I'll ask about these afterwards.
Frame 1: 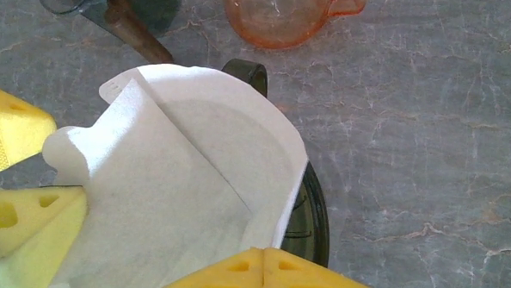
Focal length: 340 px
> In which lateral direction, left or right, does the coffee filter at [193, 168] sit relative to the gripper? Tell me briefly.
My answer: left.
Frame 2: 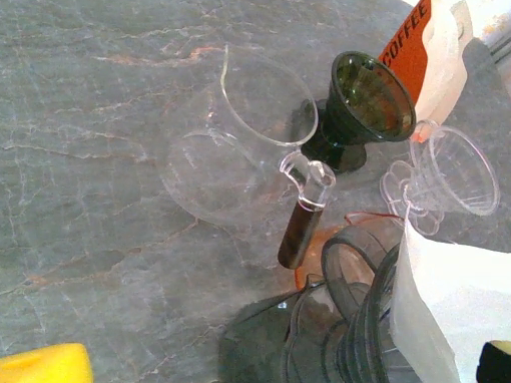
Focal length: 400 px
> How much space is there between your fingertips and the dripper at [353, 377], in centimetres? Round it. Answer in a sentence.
The dripper at [353, 377] is 11cm away.
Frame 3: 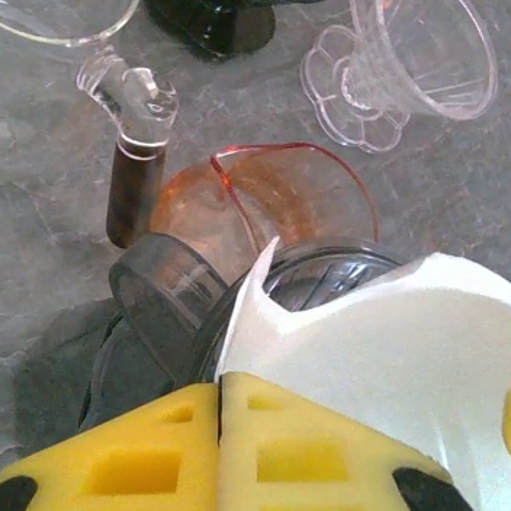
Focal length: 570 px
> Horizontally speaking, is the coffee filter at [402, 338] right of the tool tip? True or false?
true
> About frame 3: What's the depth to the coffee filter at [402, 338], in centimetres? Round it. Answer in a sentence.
I'd estimate 12cm.
